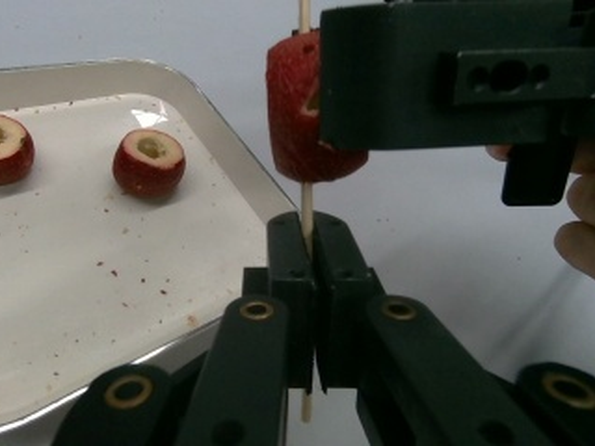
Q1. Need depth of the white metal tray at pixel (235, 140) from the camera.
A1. The depth is 0.201 m.

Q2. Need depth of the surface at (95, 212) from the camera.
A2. The depth is 0.163 m.

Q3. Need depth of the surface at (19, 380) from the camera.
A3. The depth is 0.118 m.

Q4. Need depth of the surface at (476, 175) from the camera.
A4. The depth is 0.301 m.

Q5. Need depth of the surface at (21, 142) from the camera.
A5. The depth is 0.149 m.

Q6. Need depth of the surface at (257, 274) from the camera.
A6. The depth is 0.088 m.

